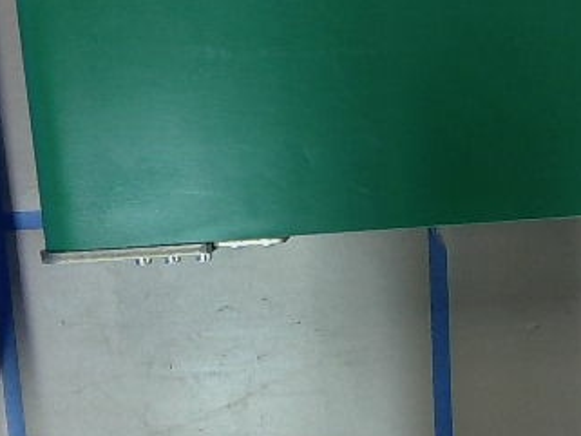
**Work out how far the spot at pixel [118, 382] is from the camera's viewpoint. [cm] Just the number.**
48.1

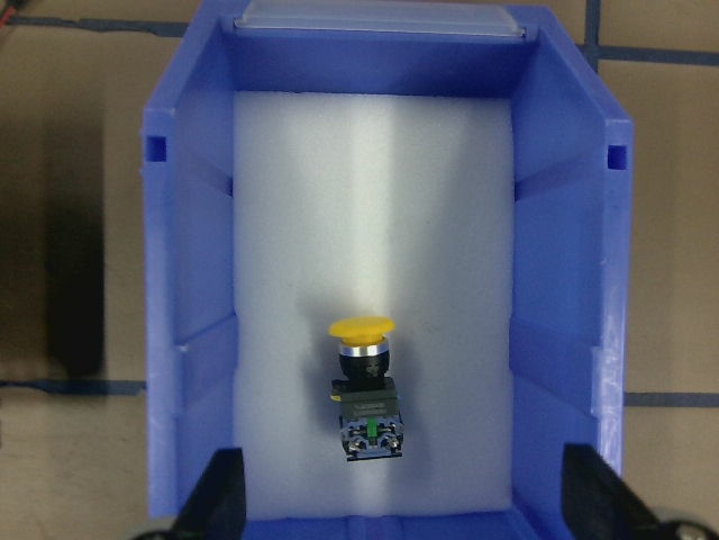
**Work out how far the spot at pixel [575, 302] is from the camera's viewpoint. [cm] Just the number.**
25.0

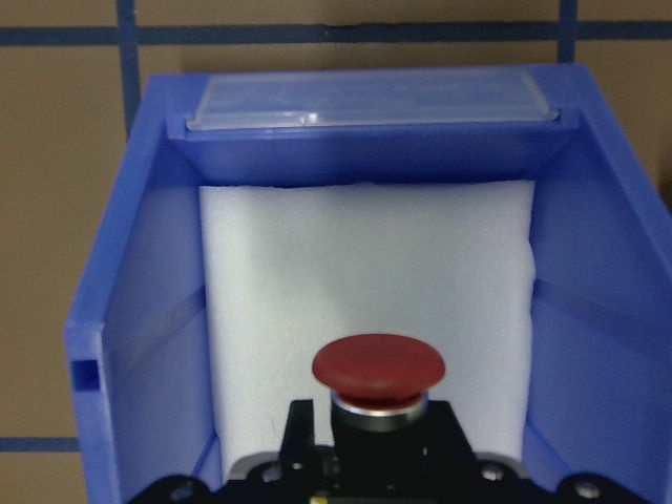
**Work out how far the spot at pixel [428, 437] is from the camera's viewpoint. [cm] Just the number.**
13.9

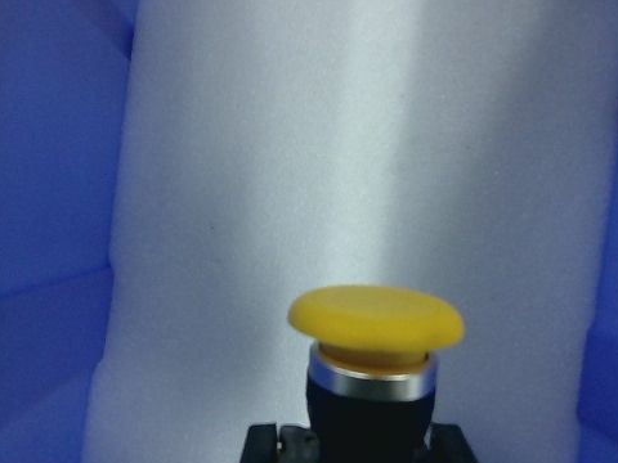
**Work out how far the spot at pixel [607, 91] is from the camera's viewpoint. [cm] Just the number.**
21.7

